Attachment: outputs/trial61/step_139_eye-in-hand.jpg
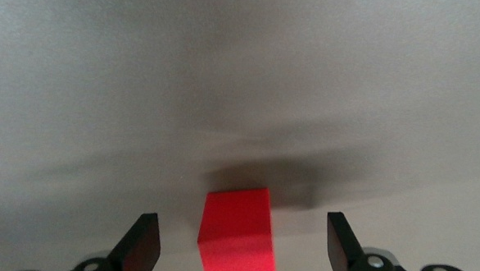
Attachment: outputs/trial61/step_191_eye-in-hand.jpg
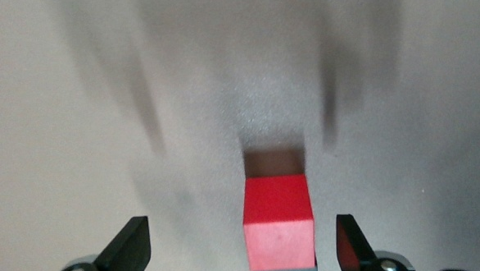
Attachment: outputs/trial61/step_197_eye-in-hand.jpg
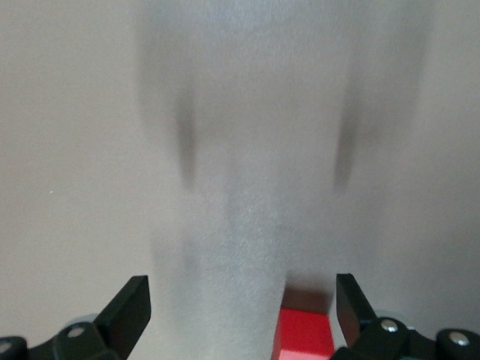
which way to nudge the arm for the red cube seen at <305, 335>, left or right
It's right for the red cube seen at <305, 335>.
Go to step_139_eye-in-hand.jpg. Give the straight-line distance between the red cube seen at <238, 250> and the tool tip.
1.6cm away.
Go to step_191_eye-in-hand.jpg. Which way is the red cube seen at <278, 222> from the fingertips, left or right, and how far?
Maybe 1.8cm right.
